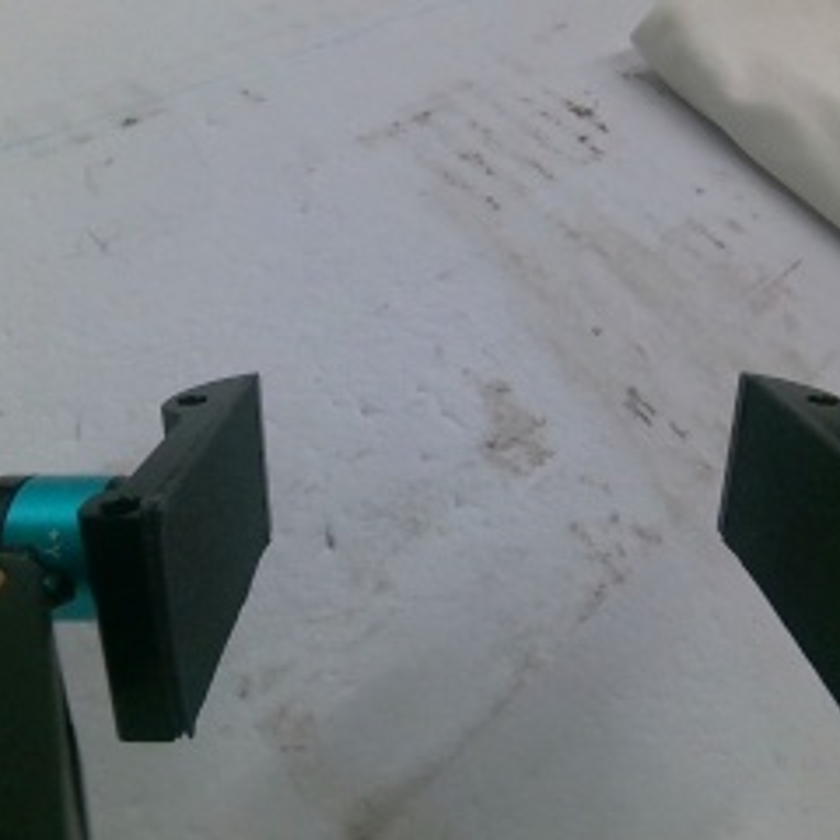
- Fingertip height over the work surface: 29 millimeters.
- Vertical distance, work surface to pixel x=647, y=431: 0 millimeters.
